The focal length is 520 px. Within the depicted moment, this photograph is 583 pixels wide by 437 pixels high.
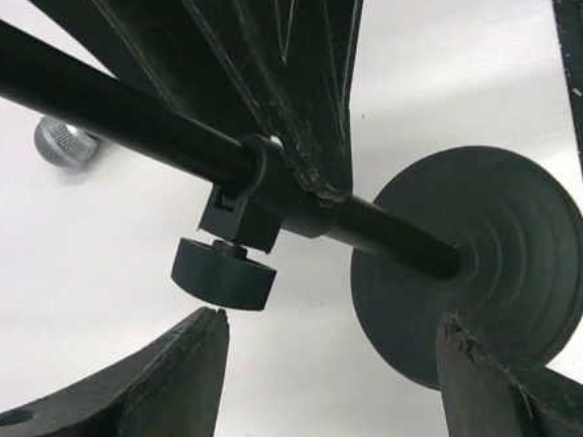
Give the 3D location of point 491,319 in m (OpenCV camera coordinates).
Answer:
(0.084, 0.042, 0.208)

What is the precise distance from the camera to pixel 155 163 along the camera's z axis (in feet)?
1.585

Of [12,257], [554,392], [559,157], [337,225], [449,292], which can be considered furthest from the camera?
[12,257]

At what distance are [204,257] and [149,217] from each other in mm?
356

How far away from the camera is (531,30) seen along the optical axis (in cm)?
37.4

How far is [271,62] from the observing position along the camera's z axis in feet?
0.403

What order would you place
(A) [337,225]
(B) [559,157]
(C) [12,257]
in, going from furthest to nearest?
(C) [12,257], (B) [559,157], (A) [337,225]

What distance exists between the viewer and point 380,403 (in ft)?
1.142

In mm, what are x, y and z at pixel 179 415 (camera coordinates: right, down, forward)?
(-22, 40, 103)

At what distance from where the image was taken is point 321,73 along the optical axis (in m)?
0.138

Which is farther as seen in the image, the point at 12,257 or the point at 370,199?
the point at 12,257

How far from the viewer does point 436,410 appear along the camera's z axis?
332mm

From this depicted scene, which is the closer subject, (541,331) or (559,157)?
(541,331)

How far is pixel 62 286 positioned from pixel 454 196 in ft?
1.296

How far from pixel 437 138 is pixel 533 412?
1.076 ft

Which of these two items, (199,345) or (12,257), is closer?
(199,345)

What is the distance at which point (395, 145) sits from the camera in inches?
15.49

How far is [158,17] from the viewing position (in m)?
0.139

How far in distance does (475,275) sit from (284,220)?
11.5 centimetres

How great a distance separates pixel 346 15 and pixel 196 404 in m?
0.109

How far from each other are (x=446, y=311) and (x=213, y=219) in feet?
0.423

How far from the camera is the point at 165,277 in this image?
449 mm

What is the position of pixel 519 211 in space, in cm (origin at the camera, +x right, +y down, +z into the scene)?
(9.7, -0.3, 21.2)
